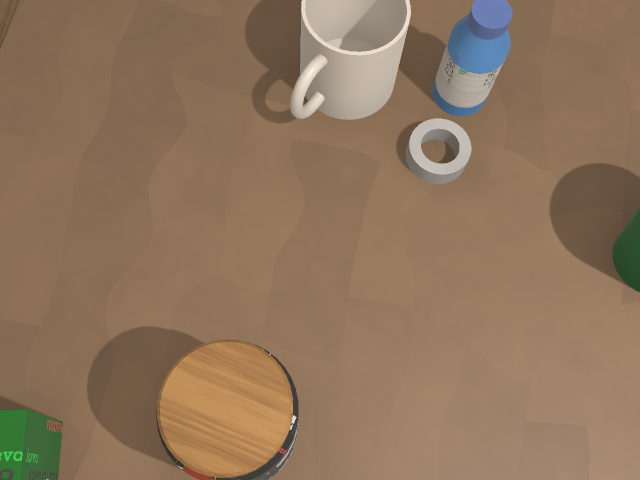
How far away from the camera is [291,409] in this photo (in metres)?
0.420

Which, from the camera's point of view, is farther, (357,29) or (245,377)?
(357,29)

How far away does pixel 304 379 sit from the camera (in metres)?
0.554

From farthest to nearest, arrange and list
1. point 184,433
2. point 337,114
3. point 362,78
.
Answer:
point 337,114 → point 362,78 → point 184,433

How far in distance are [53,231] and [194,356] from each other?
0.737ft

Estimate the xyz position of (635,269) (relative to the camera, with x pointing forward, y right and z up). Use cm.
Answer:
(55.9, 24.0, -2.2)

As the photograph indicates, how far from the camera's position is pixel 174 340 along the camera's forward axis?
1.837 feet

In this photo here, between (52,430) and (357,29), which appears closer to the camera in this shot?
(52,430)

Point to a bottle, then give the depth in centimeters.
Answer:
(473, 58), 55.8 centimeters

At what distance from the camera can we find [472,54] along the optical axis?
55.6cm

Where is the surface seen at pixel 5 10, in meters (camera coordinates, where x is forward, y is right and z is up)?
(1.636, -0.700, 0.510)

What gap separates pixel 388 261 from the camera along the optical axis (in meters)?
0.588

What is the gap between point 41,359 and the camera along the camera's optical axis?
55.2cm

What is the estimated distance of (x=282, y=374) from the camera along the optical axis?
1.396 feet

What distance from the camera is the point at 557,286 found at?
0.585 m

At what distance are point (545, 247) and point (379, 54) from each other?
0.676ft

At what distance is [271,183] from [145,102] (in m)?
0.132

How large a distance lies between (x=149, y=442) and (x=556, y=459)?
0.298 m
